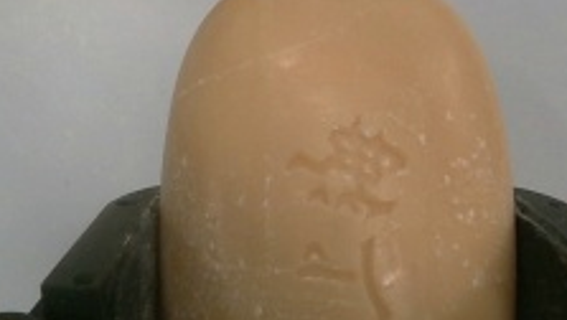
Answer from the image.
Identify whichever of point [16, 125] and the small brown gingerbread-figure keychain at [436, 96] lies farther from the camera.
can't see any small brown gingerbread-figure keychain
